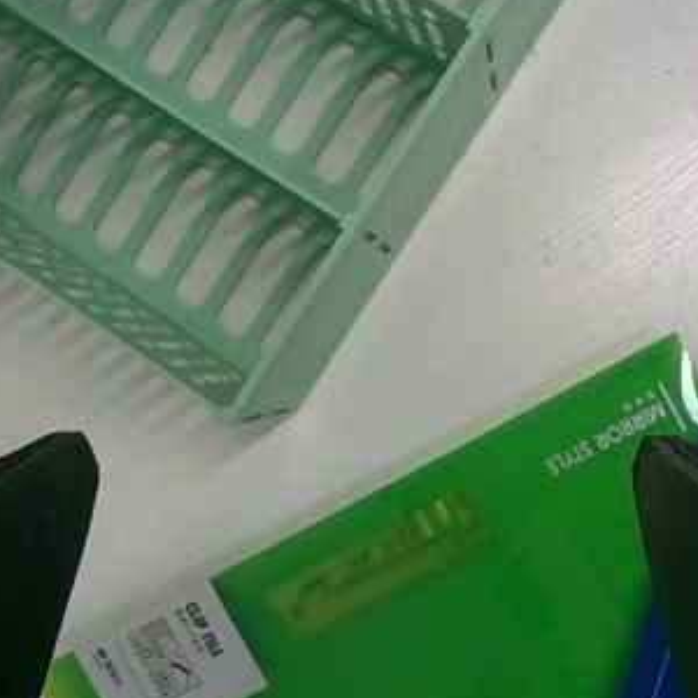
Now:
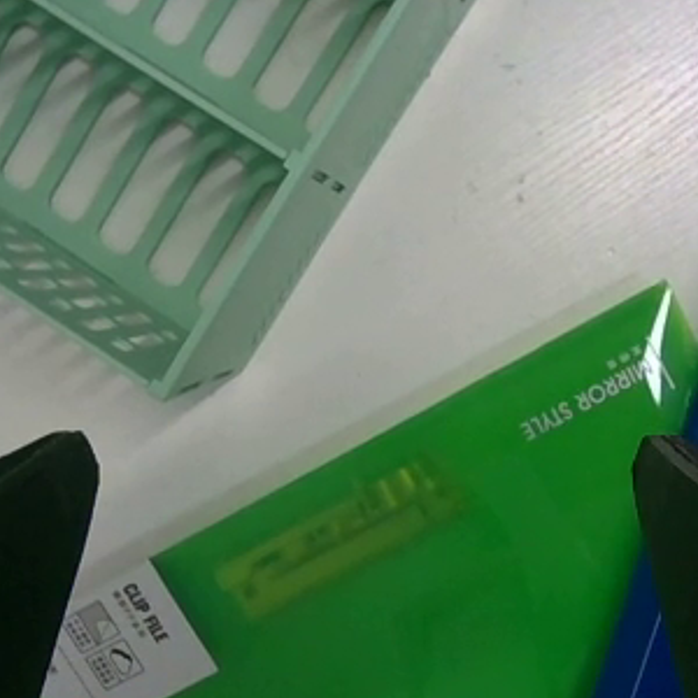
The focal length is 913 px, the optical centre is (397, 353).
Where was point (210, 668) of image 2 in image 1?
[261, 684]
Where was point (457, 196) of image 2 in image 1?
[489, 258]
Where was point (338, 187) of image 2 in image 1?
[385, 248]
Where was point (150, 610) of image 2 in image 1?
[208, 627]
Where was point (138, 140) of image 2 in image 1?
[211, 209]
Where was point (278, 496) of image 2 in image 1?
[326, 524]
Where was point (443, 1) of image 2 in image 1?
[476, 90]
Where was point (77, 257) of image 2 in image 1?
[155, 308]
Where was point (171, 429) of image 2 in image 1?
[232, 463]
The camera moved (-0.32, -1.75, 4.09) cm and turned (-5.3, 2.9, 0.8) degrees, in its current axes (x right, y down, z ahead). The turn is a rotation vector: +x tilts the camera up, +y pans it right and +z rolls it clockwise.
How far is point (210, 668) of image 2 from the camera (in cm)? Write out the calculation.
In image 1: (261, 684)
Lens distortion: small
Without the rotation = (261, 684) rotated by (5.3, -2.9, -0.8) degrees = (222, 596)
Shift in y = 596 - 668 = -72 px
Pixels from centre = 596 - 353 = 243 px
Depth = (focal length × move down - pixels from centre × move ahead) / shift = (913 × (-1.75) - 243 × 4.09) / (-72) = (-1597.75 - 993.87) / (-72) = -2591.62 / (-72) = 36.0 cm
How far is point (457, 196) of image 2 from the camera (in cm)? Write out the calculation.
In image 1: (489, 258)
Lens distortion: small
Without the rotation = (489, 258) rotated by (5.3, -2.9, -0.8) degrees = (442, 171)
Shift in y = 171 - 196 = -25 px
Pixels from centre = 171 - 353 = -182 px
Depth = (focal length × move down - pixels from centre × move ahead) / shift = (913 × (-1.75) - (-182) × 4.09) / (-25) = (-1597.75 - (-744.38)) / (-25) = -853.37 / (-25) = 34.1 cm
